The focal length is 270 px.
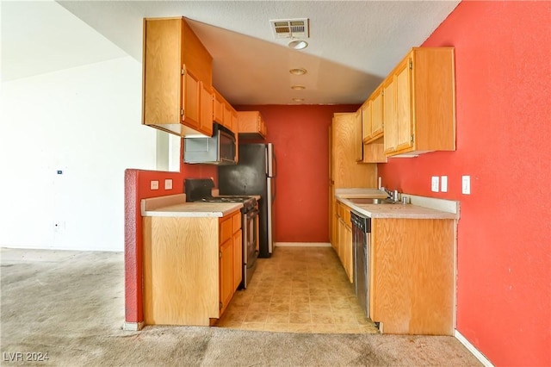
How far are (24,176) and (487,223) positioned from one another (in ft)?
19.9

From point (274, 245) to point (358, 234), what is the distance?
241 centimetres

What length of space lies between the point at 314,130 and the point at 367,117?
144 centimetres

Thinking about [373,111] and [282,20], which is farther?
[373,111]

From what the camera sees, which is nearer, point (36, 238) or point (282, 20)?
point (282, 20)

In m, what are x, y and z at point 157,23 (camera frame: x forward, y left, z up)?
(2.13, 0.93, 1.26)

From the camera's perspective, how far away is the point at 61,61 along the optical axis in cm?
400

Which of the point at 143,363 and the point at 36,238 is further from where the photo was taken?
the point at 36,238

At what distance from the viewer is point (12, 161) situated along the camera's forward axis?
14.5 feet

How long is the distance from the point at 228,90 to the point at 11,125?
374 cm

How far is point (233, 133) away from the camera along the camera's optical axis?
3.69 meters

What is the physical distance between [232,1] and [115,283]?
2.98 metres

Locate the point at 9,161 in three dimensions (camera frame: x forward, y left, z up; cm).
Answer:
(445, 438, 36)

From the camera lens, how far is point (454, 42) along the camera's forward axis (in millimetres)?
1981

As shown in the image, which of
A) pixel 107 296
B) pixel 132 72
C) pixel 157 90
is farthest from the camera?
pixel 132 72

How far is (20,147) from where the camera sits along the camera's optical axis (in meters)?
4.40

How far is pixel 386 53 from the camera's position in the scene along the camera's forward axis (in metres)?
2.72

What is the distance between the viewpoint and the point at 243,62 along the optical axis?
2.93 m

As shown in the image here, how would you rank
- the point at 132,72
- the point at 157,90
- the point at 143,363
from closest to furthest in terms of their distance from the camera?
the point at 143,363
the point at 157,90
the point at 132,72

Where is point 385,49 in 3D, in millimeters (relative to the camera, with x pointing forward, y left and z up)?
(2631, -1072, 1307)

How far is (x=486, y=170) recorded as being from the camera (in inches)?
64.4

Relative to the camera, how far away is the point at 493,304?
1565 millimetres

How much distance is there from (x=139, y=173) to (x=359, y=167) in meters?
2.94
